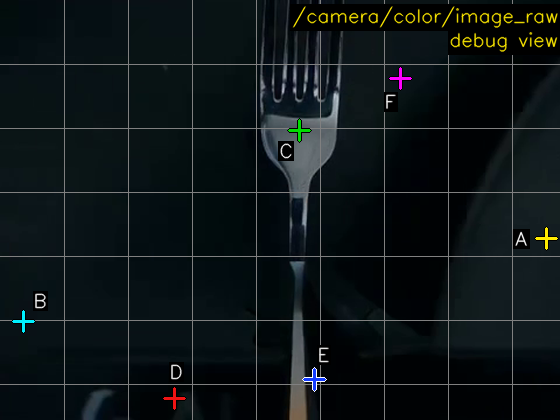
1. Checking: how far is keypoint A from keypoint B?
0.187 m.
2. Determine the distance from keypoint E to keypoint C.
0.068 m.
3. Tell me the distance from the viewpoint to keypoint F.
0.123 m.
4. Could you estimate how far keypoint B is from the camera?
0.122 m.
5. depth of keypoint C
0.113 m.
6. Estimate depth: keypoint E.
0.085 m.
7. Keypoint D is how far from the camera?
0.034 m.
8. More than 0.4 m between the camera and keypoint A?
Nope.
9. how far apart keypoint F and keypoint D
0.118 m.
